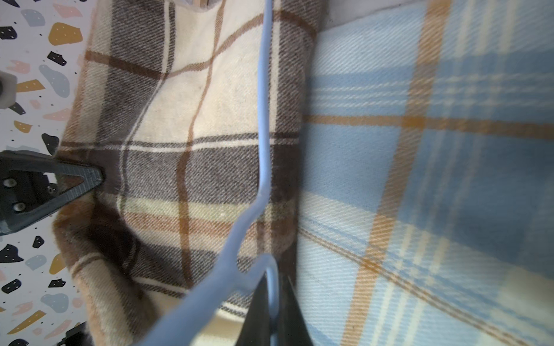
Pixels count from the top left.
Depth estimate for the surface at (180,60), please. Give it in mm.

227

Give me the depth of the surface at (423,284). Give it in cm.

10.6

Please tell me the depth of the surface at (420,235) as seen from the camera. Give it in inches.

4.2

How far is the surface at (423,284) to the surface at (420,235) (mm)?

24

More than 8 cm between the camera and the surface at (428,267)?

yes

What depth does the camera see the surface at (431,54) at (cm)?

10.4

